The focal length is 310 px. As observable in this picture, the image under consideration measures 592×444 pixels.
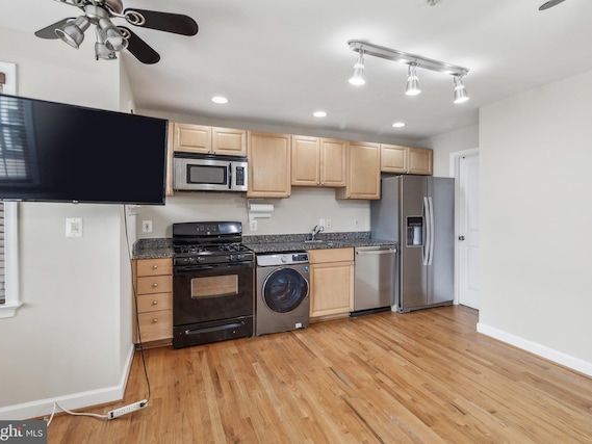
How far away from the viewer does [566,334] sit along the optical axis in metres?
2.56

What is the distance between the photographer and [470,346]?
2.94 m

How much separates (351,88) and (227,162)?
155cm

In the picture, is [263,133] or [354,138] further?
[354,138]

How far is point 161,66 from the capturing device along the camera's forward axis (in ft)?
8.19

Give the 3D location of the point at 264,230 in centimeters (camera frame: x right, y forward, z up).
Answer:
(-40, 404, -11)

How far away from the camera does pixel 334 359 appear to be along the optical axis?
275cm

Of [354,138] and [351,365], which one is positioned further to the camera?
[354,138]

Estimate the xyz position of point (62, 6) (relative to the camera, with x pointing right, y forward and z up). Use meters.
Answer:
(-1.32, 1.79, 1.22)

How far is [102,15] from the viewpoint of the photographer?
58.1 inches

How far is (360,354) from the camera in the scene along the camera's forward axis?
283cm

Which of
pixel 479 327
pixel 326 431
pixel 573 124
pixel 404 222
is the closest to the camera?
pixel 326 431

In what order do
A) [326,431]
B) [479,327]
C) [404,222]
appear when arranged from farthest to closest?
[404,222] → [479,327] → [326,431]

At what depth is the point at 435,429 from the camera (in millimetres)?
1820

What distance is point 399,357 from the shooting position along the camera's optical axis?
2751 mm

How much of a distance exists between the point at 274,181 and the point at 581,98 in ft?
9.76

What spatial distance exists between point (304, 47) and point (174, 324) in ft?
8.78

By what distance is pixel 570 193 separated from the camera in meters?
2.52

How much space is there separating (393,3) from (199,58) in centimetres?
145

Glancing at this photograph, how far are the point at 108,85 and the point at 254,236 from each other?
2.26m

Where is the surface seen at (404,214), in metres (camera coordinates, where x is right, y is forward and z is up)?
(1.42, 3.95, 0.09)

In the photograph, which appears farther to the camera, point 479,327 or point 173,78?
point 479,327

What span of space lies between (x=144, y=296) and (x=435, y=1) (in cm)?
317
